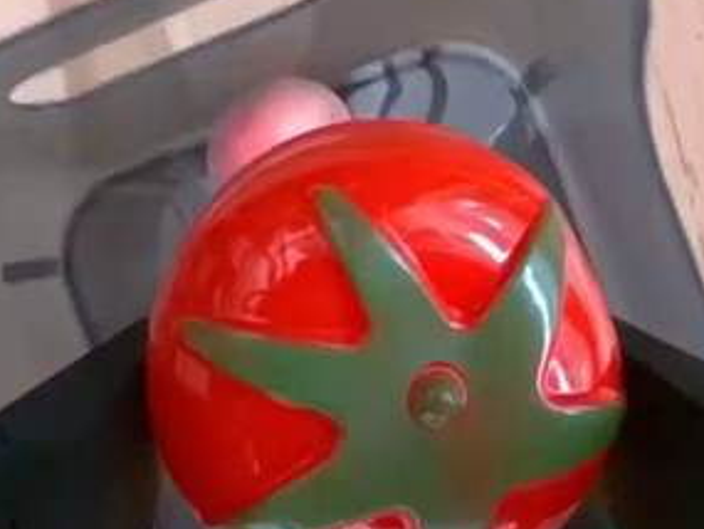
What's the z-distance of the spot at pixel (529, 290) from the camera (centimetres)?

8.1 cm.

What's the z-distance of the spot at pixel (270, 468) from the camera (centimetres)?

7.8 cm.

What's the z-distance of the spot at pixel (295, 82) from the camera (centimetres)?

17.5 cm.

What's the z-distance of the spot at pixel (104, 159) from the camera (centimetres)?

19.2 cm.

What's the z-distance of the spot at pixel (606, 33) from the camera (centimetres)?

12.8 cm.

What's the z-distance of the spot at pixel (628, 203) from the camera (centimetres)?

18.5 cm.

